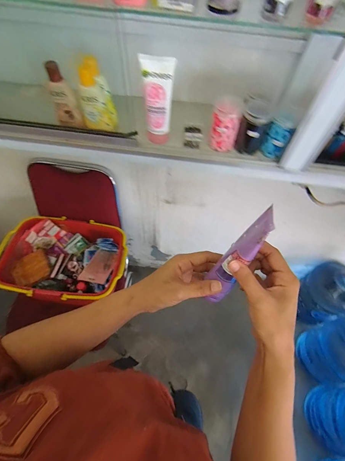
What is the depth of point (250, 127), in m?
0.446
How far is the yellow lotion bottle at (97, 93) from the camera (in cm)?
44.2
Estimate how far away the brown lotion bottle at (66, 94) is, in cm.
43.4
